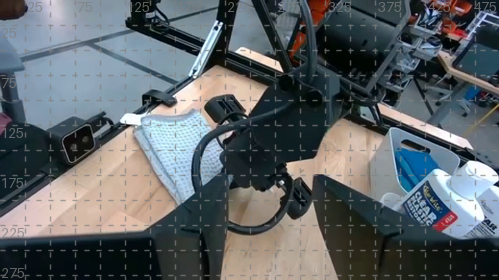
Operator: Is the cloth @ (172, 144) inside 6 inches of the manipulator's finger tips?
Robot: no
